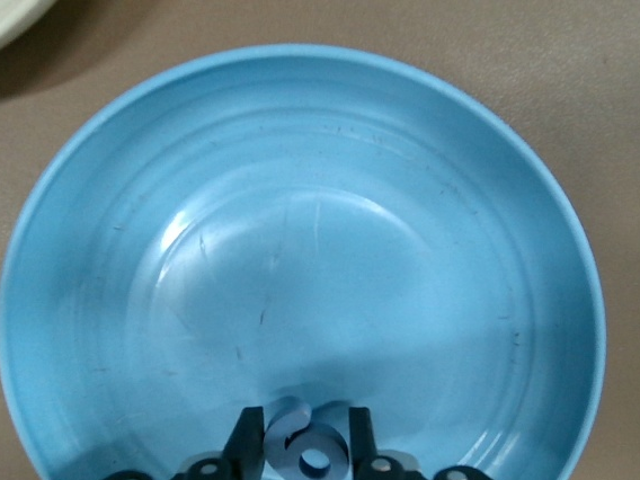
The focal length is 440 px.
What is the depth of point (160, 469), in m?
0.169
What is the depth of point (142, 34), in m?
0.149
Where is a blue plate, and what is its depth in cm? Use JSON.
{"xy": [307, 222], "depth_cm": 15.4}
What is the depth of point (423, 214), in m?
0.151
